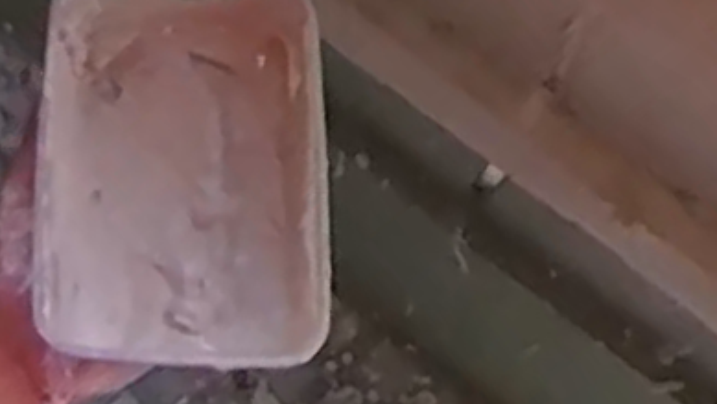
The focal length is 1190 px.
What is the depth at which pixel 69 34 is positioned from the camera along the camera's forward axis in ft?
1.618

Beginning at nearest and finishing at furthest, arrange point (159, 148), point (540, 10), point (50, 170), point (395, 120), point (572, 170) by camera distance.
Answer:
point (50, 170) < point (159, 148) < point (540, 10) < point (572, 170) < point (395, 120)

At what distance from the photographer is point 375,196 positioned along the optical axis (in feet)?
5.349

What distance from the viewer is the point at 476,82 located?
88.7cm

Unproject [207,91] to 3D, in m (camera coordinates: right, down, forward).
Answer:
(-0.067, -0.049, 0.524)

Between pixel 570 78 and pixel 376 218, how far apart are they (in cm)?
82.1

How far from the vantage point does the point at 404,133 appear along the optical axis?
108.5cm

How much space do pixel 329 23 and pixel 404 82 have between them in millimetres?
74

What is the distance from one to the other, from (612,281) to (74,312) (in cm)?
69.8

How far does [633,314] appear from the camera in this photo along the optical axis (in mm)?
1095

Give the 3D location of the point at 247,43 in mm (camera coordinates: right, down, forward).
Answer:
(-50, -71, 534)

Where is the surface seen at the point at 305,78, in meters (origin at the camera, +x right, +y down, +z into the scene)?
(-0.023, -0.054, 0.517)

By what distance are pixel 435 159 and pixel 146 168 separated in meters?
0.604

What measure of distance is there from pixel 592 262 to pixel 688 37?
415mm

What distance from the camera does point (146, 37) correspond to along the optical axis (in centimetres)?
53.0

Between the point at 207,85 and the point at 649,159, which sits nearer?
the point at 207,85

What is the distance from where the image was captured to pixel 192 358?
45.4 centimetres

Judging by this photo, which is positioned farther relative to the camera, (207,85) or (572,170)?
(572,170)

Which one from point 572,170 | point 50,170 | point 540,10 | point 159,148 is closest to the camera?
point 50,170

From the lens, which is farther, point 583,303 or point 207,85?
point 583,303

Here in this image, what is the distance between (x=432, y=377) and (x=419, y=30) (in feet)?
2.771

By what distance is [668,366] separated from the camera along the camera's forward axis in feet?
3.600

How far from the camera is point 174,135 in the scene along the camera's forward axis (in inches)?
20.51
